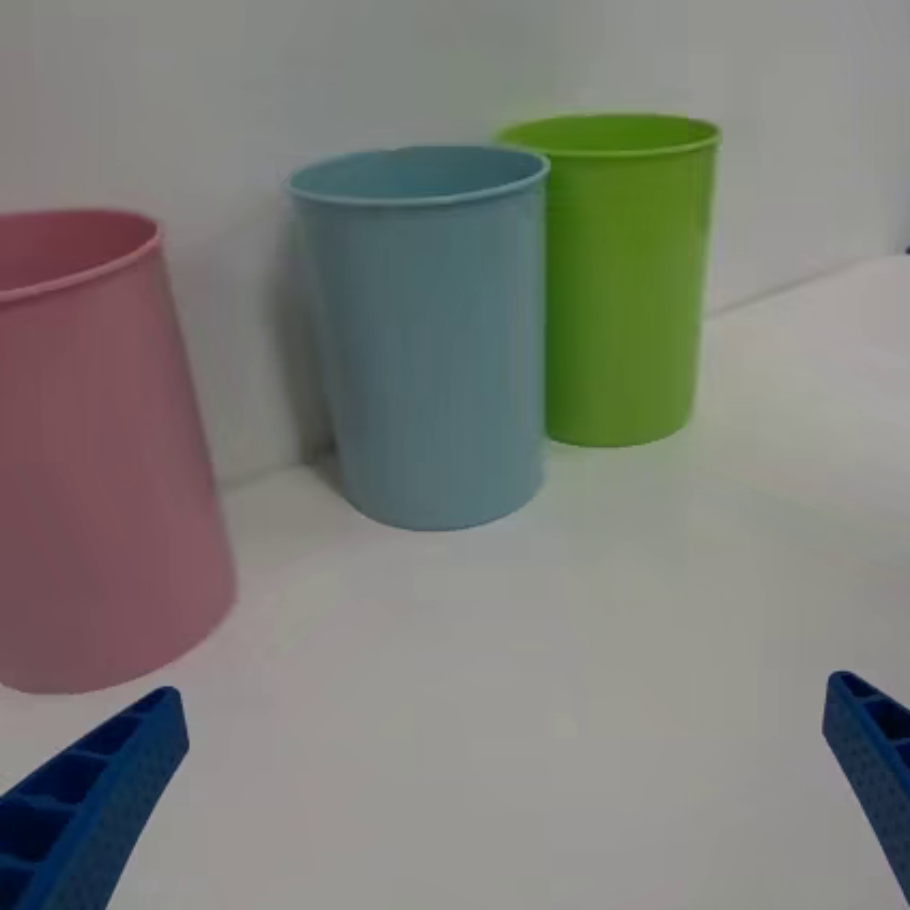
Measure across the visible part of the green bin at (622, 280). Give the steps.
Physical span ~ 25.8 cm
Edge pixels: (609, 115), (609, 446)
Apparent span = 446 - 115 = 331 px
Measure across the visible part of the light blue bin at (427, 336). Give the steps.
Physical span ~ 26.2 cm
Edge pixels: (419, 147), (419, 530)
Apparent span = 530 - 147 = 383 px
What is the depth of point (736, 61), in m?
0.741
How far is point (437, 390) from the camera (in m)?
0.516
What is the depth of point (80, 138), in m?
0.488
